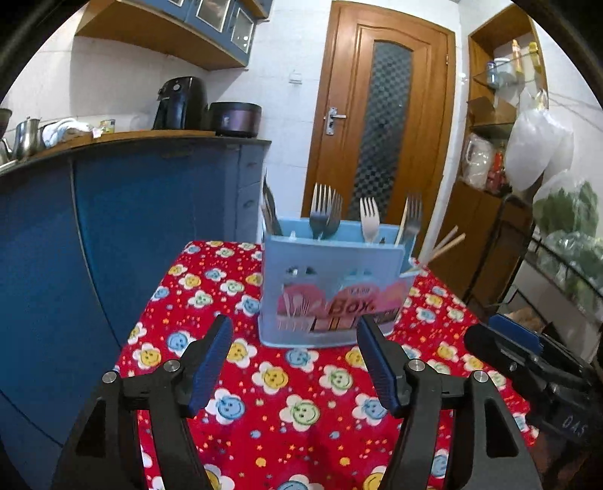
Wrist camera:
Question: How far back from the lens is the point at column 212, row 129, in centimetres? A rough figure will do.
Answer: roughly 108 cm

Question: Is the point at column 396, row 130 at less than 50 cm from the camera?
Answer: no

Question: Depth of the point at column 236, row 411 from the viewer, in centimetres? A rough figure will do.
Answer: roughly 19 cm

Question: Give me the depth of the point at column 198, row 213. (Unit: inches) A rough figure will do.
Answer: roughly 33 in

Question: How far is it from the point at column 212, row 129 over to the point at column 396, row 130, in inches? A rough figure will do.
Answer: roughly 43 in

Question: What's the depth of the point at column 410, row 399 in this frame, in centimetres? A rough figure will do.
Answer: roughly 6 cm

